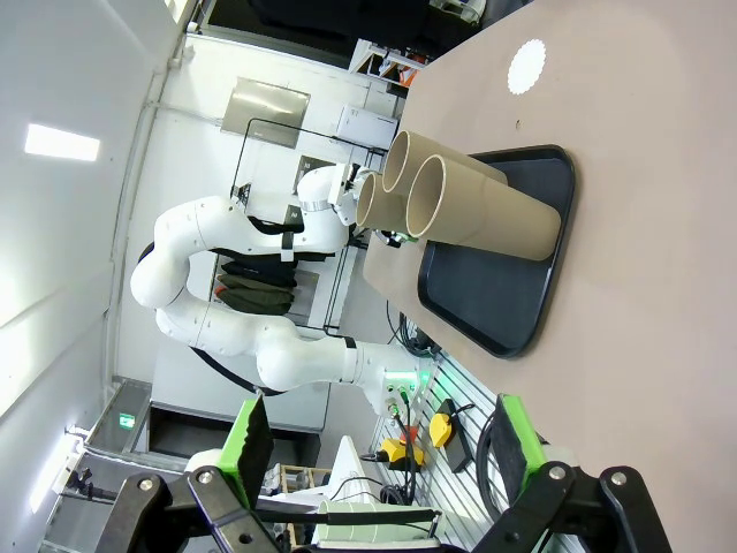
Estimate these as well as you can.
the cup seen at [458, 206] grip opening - 7.4 cm
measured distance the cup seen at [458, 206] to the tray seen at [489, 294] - 20.6 cm
